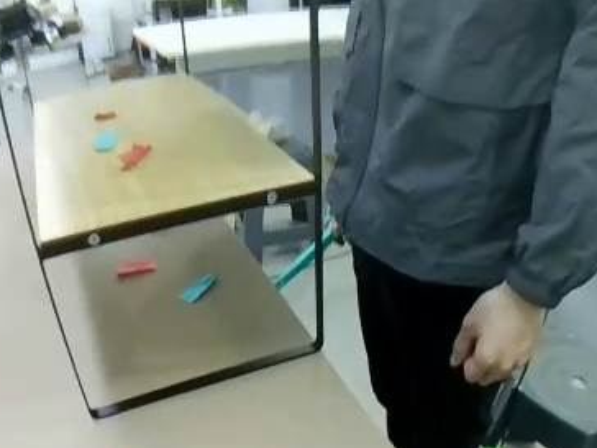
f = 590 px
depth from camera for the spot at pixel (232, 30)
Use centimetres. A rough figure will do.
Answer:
The depth is 237 cm.
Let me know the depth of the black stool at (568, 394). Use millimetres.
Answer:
1035 mm from the camera.
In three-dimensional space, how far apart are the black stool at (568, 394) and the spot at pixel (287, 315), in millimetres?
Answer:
Somewhere around 758 mm.
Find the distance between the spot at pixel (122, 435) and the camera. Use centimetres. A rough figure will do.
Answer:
Roughly 42 cm.
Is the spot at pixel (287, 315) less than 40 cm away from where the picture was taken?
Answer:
Nope
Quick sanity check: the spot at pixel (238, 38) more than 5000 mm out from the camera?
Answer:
Nope
